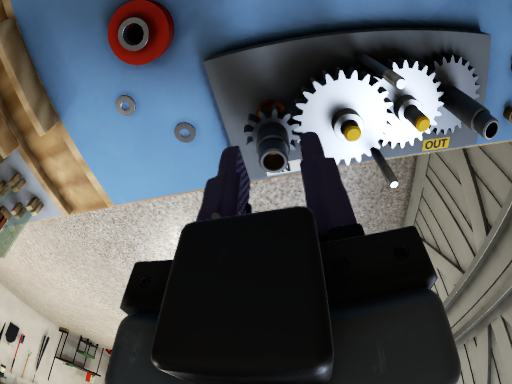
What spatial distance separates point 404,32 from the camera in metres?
0.155

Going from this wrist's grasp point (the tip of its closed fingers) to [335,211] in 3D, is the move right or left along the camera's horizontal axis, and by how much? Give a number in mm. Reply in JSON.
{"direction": "right", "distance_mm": 19}

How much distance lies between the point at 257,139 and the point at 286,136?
0.063ft

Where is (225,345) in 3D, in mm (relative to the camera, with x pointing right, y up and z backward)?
(-5, -24, -36)

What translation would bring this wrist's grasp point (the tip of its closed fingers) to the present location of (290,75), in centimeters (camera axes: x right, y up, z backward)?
(1.7, 7.1, -3.2)

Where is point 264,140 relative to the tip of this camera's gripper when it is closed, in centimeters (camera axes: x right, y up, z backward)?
(-0.5, 1.2, -0.5)

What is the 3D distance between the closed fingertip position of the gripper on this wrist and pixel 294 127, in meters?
0.037

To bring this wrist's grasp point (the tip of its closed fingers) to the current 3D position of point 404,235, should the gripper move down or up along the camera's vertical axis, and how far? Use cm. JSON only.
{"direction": "down", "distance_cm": 3.3}

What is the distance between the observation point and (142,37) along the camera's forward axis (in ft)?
0.591

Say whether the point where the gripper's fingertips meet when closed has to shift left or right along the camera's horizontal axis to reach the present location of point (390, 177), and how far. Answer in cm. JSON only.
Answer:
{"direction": "right", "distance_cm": 8.6}

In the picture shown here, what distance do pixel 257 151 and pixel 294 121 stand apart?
0.122 feet

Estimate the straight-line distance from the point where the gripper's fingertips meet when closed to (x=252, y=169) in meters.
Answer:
0.094

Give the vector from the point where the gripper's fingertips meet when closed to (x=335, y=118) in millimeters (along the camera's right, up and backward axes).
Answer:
(44, 30, -11)

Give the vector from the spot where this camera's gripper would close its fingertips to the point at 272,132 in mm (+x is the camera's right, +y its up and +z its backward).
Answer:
(0, 18, -6)

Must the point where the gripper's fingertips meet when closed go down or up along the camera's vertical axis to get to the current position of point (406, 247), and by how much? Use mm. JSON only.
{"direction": "down", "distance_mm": 36}

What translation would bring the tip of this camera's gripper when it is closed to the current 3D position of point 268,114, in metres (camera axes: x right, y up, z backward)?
(-0.002, 0.034, -0.021)

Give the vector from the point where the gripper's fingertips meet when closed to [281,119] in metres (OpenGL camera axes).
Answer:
(0.007, 0.030, -0.017)

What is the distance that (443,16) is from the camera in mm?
150

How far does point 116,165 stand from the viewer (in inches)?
10.59

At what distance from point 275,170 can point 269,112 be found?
48 mm
